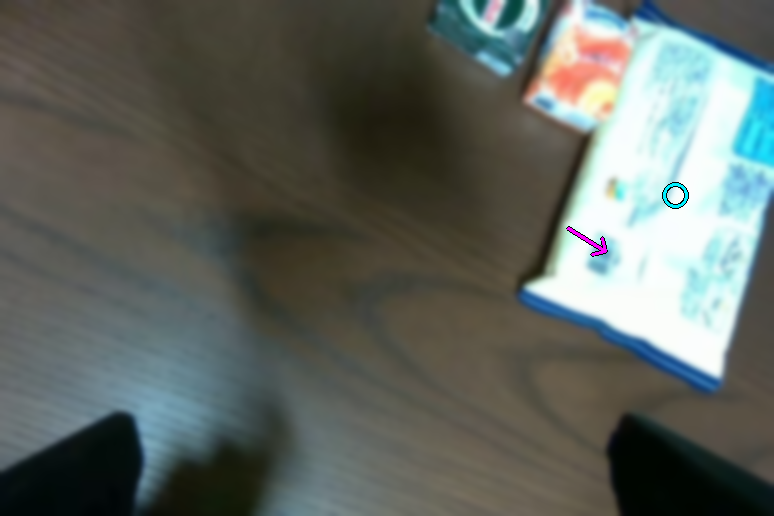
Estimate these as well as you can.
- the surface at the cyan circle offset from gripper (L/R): right 18.9 centimetres
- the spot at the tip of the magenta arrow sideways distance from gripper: right 14.3 centimetres
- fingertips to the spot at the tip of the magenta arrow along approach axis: 20.0 centimetres
